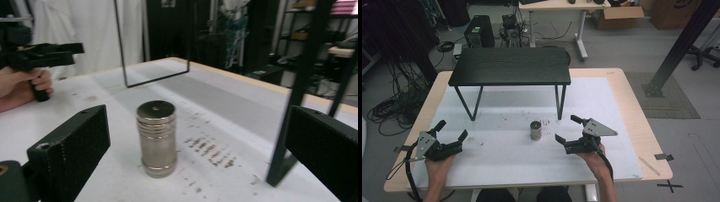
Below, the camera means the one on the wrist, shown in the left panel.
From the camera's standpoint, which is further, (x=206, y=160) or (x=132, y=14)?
(x=132, y=14)

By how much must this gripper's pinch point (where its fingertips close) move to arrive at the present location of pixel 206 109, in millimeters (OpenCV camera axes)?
(43, 11, 233)

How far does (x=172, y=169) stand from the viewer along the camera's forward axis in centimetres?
20.9

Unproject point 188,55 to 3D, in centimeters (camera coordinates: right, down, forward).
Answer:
(2.8, -13.1, 52.7)

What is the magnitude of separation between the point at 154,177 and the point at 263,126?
0.19 m

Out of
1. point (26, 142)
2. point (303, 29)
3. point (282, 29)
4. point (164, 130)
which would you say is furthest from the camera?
point (282, 29)

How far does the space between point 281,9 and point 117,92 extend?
3.06 m

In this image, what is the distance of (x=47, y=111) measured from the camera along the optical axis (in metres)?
0.35

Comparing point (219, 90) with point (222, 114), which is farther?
point (219, 90)

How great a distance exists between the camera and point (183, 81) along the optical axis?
0.49m

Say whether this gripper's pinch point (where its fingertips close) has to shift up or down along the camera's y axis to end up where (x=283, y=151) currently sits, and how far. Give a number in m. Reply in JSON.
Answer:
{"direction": "down", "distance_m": 0.043}

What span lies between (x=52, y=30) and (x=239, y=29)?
1897 millimetres

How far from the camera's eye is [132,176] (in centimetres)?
20.9

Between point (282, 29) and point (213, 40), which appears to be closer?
point (213, 40)

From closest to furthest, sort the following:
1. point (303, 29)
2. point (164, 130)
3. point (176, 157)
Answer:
point (164, 130), point (176, 157), point (303, 29)

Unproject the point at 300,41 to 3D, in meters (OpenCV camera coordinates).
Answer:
(1.741, -0.842, 2.595)

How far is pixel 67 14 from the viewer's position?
1.45 metres

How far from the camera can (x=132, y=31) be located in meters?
1.78

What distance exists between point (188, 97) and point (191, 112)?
0.07 meters

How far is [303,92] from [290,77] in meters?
2.74

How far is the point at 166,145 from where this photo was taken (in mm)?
188

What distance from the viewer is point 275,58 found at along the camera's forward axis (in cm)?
290.4

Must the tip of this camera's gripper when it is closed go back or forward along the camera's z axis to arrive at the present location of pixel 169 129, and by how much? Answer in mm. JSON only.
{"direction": "forward", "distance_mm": 69}

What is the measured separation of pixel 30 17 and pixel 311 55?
1.79 metres

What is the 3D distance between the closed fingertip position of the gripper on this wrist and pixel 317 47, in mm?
105

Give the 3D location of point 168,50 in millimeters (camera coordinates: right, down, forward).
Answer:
(-115, -550, 2029)

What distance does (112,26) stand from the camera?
5.541ft
